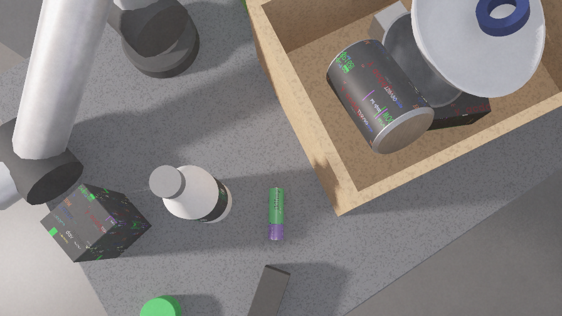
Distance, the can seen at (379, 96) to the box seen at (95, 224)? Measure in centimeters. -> My estimate is 34.2 centimetres.
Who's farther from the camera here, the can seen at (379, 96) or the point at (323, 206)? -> The more distant is the point at (323, 206).
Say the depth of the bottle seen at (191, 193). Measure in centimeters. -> I'd say 46.4 centimetres.
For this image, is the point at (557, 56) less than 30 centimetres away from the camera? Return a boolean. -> False
